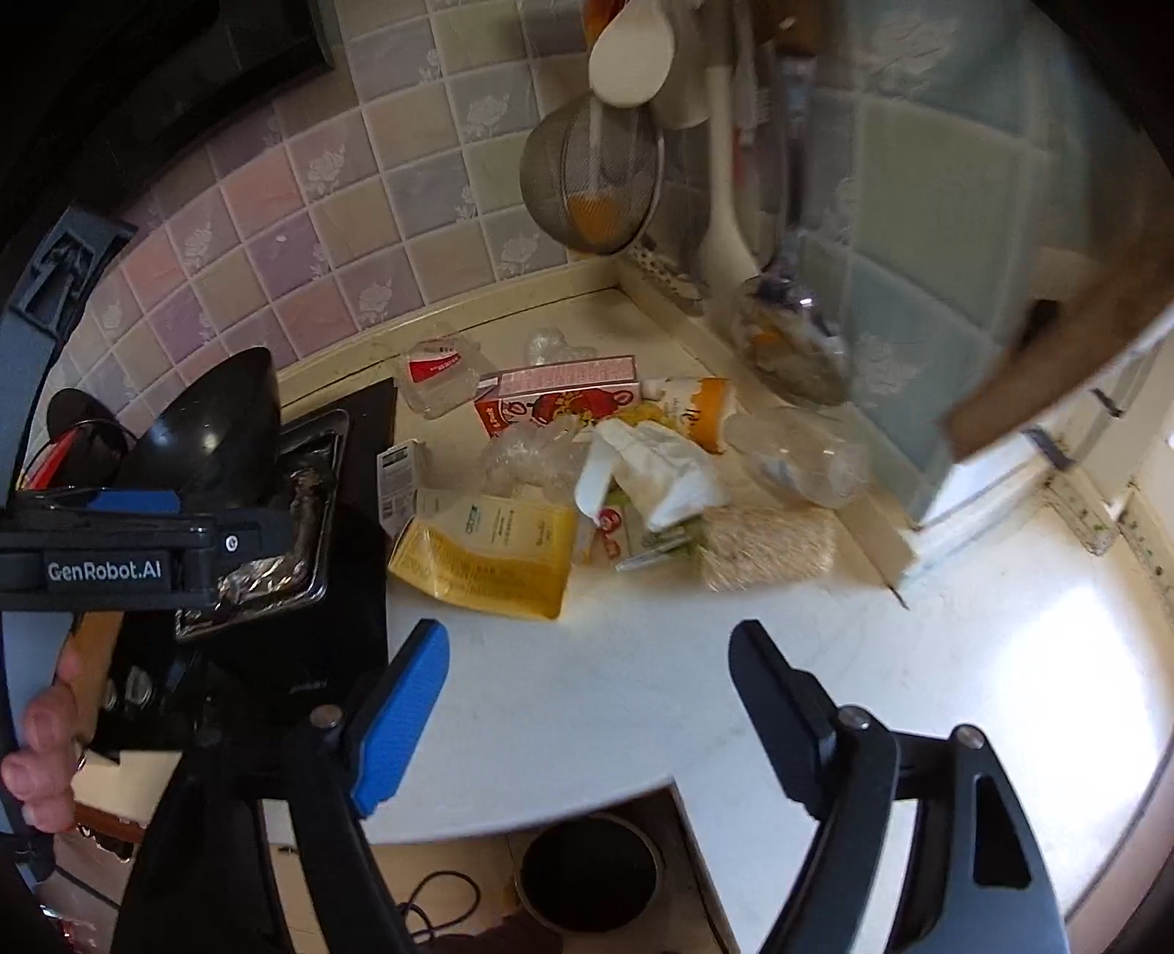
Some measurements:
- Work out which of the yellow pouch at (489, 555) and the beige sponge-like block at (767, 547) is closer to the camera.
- The beige sponge-like block.
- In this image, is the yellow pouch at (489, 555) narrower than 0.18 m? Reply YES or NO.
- YES.
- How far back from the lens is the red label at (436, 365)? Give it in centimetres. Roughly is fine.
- About 45 cm.
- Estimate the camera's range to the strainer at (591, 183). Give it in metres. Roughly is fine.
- About 0.26 m.
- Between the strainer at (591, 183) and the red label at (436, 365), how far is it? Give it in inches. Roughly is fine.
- About 10 in.
